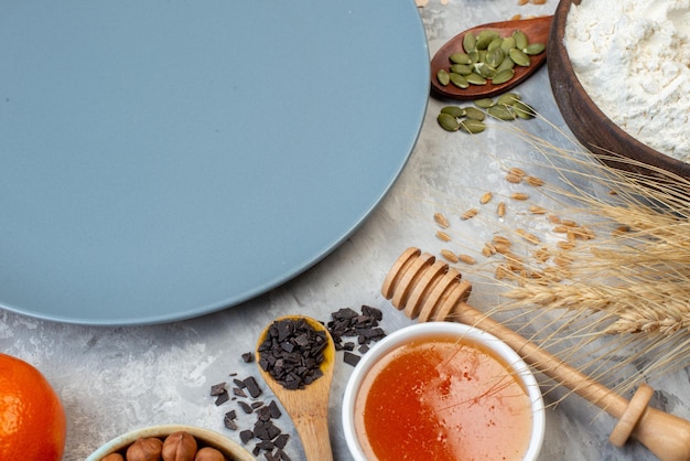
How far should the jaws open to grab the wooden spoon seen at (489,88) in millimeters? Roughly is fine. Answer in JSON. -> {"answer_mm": 36}
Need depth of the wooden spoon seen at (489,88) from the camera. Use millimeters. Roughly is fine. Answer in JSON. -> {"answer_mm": 672}
